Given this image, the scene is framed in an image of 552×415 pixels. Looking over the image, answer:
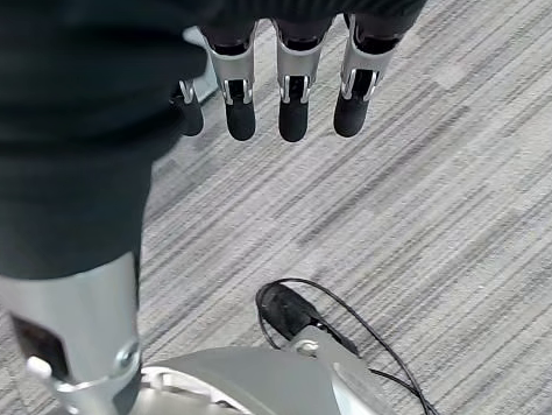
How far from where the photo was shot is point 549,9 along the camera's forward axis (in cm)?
65.2

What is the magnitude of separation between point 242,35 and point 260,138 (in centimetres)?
52.8

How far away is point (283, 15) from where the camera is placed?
71 mm

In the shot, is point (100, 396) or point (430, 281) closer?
point (100, 396)

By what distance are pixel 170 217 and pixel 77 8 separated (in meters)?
0.600

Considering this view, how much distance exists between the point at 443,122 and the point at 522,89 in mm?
135

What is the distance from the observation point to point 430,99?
633mm

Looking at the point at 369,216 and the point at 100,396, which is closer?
the point at 100,396

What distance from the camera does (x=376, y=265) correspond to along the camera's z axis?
56.5 centimetres

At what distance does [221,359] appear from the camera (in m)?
0.124

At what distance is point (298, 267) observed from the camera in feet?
1.876

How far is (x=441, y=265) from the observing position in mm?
560

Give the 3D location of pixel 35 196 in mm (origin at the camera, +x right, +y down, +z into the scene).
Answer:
(-34, -2, 51)

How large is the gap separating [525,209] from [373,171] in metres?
0.233

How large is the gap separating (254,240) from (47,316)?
53.0cm

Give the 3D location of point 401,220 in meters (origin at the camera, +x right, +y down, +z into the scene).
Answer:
(0.197, 0.021, 0.582)

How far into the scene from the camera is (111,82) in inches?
1.94

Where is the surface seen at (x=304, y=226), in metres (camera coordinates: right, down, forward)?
(0.046, 0.031, 0.591)

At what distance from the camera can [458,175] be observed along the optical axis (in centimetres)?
59.3

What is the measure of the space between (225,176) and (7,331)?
1.495 ft

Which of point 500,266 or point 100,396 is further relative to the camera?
point 500,266
